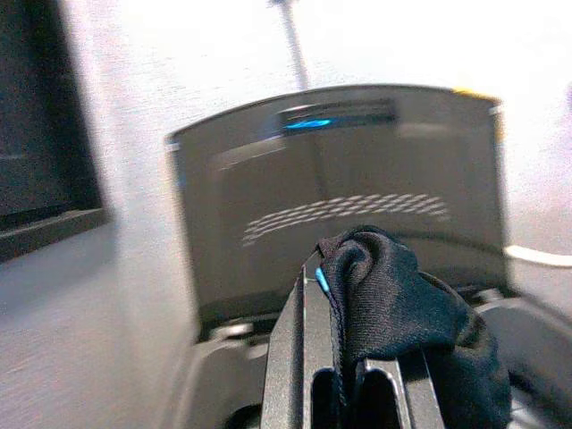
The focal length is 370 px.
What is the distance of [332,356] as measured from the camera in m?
0.07

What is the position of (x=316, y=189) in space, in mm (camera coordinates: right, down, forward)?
(33, -29, 438)

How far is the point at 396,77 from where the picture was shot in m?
0.58

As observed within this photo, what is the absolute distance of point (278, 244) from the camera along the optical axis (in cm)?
44.2

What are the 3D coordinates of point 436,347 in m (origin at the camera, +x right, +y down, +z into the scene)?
(0.030, 0.027, 0.074)

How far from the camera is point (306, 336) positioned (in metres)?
0.07

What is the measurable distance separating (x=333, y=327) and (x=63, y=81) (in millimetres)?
577

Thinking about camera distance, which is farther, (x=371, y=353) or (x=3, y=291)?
(x=3, y=291)

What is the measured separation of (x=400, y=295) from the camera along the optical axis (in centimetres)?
7.8

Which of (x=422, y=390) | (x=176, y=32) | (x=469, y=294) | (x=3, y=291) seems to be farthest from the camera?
(x=176, y=32)

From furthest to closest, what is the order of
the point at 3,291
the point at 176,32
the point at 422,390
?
the point at 176,32
the point at 3,291
the point at 422,390

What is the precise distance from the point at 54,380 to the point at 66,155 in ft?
0.95

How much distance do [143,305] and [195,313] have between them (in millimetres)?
191

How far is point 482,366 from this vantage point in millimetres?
83

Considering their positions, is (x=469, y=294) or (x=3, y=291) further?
(x=469, y=294)

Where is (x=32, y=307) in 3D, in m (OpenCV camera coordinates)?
(-0.295, 0.107, 0.415)

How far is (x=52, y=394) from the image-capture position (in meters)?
0.43

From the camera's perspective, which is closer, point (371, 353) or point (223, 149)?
point (371, 353)

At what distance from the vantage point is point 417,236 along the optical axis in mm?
466

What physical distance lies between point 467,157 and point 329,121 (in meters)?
0.18

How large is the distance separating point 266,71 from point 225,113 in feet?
0.59

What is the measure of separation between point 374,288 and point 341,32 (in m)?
0.57

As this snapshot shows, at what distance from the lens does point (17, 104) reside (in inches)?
17.87
